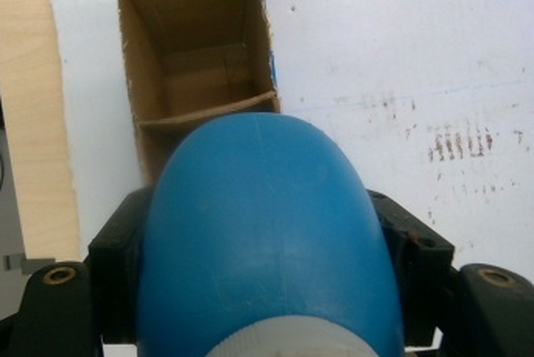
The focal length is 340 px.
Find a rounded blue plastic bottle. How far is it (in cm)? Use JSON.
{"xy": [265, 245], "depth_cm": 6.7}
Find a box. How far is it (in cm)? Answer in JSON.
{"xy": [196, 49], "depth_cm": 37.9}
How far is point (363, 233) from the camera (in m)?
0.074
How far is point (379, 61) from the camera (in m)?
0.380
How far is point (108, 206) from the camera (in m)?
0.407
